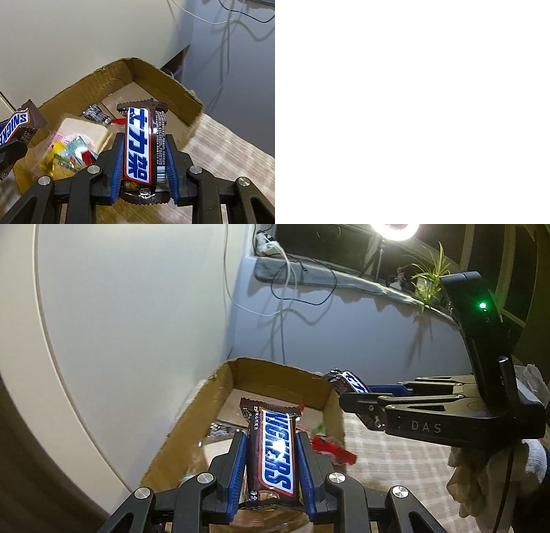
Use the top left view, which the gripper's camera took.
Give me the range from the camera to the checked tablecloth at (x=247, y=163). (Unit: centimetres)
20.1
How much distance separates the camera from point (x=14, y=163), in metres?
0.104
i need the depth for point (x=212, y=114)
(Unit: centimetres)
78.5
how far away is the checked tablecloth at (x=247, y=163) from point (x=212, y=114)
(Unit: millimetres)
629
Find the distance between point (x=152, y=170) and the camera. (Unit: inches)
3.9
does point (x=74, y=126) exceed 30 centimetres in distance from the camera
no
